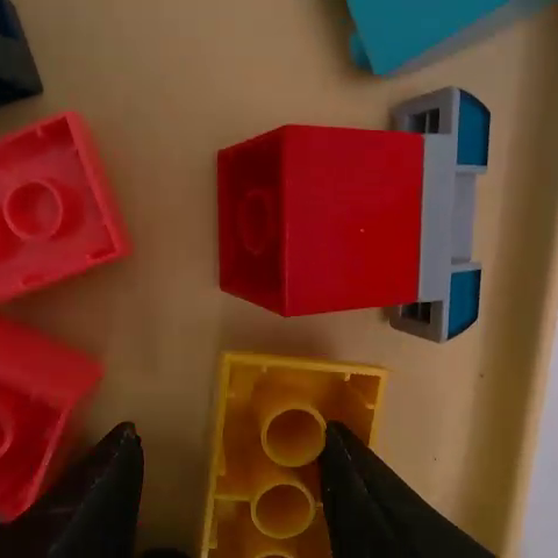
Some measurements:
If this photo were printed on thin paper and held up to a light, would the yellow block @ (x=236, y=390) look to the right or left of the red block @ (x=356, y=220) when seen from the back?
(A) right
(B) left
(A)
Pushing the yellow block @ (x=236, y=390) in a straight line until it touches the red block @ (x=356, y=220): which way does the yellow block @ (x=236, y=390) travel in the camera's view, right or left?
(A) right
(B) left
(A)
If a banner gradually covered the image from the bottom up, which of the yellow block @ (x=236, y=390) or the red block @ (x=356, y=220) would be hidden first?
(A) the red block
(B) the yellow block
(B)
